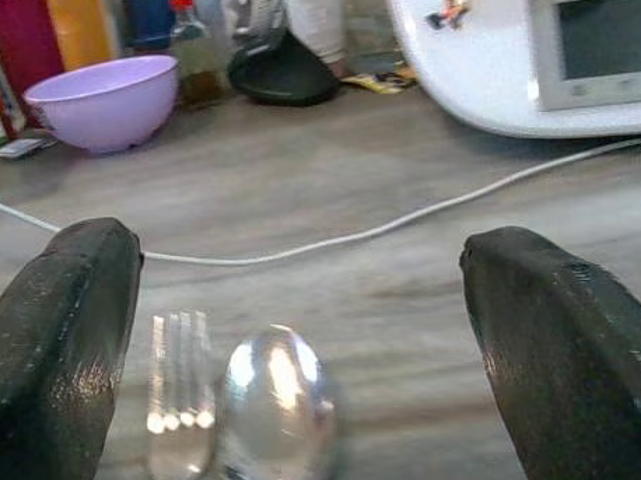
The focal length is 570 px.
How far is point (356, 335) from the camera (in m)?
0.24
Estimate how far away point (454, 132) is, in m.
0.42
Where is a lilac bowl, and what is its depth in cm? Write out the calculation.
Location: (108, 107)
Opposite edges: (43, 122), (175, 92)
Size in pixels = sqrt((175 - 43)^2 + (122 - 92)^2) = 135 px
Physical size: about 12.1 cm
Depth = focal length * physical size / size in pixels = 570 * 12.1 / 135 = 51.1 cm
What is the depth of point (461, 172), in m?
0.36
